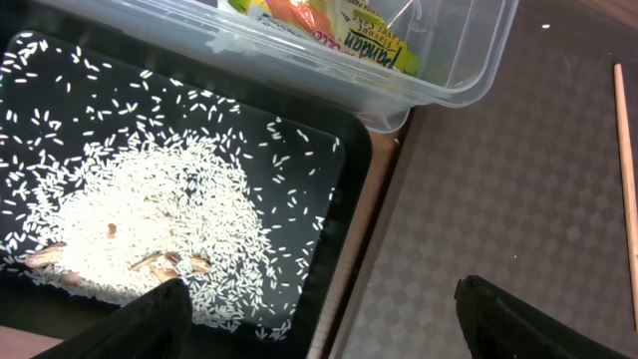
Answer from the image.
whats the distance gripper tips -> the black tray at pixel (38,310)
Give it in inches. 9.1 in
